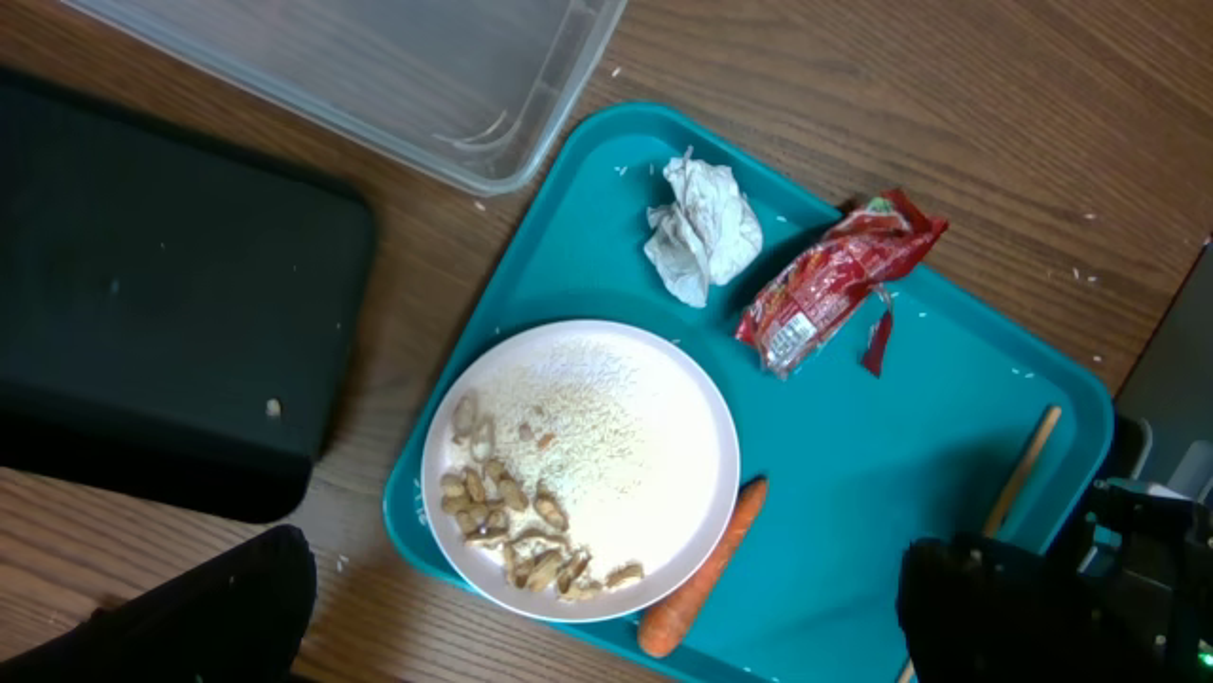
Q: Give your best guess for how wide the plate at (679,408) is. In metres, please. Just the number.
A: 0.187
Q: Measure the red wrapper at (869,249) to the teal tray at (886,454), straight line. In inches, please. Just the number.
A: 5.6
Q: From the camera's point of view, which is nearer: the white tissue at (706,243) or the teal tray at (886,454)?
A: white tissue
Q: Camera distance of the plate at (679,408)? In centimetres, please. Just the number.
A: 37.1
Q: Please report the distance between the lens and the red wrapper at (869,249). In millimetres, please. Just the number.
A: 348
